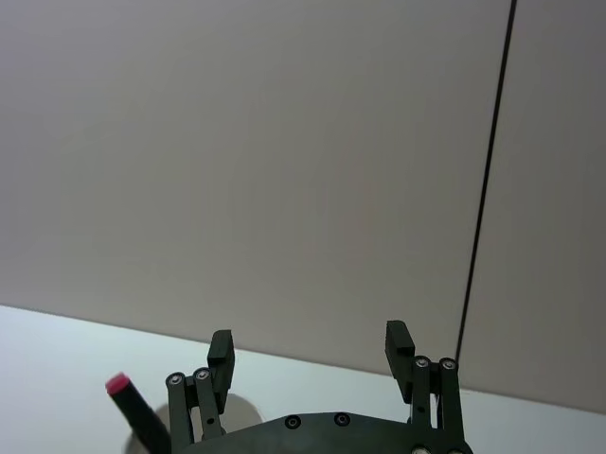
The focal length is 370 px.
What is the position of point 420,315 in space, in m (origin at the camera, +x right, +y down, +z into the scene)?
(0.130, 0.096, 0.404)

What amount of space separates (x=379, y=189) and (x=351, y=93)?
9.6 centimetres

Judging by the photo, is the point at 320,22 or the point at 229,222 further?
the point at 229,222

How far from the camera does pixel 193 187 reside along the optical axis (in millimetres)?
430

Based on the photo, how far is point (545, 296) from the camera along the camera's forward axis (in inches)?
14.07

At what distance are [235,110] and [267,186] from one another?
8.6 centimetres

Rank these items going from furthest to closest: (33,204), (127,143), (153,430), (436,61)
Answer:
(33,204) → (127,143) → (436,61) → (153,430)

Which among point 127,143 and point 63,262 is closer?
point 127,143

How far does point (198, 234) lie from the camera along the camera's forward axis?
45.1cm

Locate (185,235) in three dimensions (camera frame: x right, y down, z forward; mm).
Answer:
(-142, 9, 457)

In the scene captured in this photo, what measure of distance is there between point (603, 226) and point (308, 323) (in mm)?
308

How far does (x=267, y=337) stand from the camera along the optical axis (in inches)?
18.69

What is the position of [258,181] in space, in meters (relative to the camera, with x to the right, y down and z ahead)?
(-0.046, -0.050, 0.405)

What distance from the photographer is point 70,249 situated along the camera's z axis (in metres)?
0.509

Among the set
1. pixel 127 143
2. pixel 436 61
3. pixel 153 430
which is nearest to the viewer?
pixel 153 430

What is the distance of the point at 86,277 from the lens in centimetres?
52.2

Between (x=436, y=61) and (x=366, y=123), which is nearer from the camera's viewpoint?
(x=436, y=61)

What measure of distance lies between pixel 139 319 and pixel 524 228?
0.489 meters

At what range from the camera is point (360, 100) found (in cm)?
34.8

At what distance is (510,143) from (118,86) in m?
0.403

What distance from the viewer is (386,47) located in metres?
0.326

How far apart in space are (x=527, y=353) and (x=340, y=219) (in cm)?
23.8

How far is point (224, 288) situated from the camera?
0.468 m
